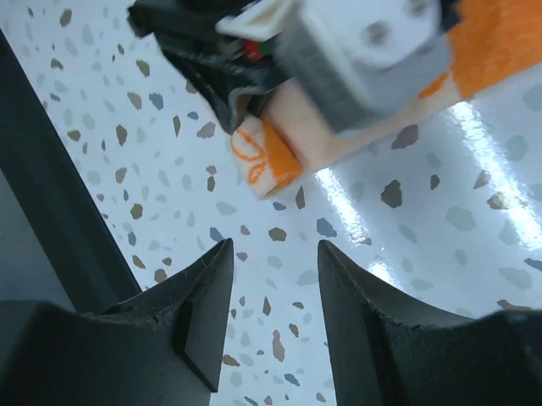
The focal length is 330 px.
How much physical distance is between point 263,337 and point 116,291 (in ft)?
0.596

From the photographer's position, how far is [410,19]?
8.9 centimetres

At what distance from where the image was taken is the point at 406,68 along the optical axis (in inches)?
3.64

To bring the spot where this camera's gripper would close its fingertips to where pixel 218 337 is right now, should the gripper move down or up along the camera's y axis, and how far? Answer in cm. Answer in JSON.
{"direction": "down", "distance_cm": 2.7}

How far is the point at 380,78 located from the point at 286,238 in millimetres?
195

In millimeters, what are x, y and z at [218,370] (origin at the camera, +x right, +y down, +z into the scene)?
(-21, 56, 114)

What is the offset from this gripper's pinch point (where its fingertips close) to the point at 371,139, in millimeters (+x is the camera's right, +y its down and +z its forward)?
(67, -66, 85)

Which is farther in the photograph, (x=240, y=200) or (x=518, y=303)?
(x=240, y=200)

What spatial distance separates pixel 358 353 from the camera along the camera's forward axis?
7.6cm

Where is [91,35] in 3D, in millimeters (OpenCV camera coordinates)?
(-179, -167, 316)

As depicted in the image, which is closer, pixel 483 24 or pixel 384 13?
pixel 384 13

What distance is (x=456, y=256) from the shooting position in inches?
8.98

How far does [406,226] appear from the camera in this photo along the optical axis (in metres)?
0.237

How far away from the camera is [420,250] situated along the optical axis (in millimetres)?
237

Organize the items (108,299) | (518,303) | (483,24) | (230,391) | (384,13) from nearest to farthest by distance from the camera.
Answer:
(384,13) → (483,24) → (518,303) → (230,391) → (108,299)

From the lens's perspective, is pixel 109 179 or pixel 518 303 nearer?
pixel 518 303

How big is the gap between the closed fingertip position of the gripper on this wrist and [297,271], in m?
0.136

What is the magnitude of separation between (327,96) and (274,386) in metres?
0.292

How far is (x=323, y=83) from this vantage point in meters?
0.102

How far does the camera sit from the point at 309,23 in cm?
9.4

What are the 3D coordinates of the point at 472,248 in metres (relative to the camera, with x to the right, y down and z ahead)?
(0.131, 0.027, 0.223)

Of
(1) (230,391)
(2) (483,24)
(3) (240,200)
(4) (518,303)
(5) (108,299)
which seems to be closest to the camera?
(2) (483,24)

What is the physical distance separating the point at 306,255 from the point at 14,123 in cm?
37.3

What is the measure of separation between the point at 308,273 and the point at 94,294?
10.53 inches

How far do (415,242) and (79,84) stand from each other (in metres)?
0.351

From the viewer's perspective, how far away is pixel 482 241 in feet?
0.722

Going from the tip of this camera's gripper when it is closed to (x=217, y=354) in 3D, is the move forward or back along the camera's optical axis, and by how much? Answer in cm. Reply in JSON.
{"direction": "back", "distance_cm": 3.8}
